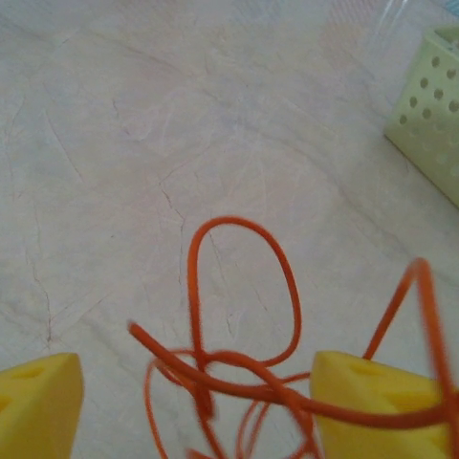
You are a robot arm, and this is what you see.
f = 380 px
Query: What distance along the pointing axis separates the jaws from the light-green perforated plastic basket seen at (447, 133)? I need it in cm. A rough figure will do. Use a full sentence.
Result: The axial distance from the jaws to the light-green perforated plastic basket seen at (447, 133) is 19 centimetres.
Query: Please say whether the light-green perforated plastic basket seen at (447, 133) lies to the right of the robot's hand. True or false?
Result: true
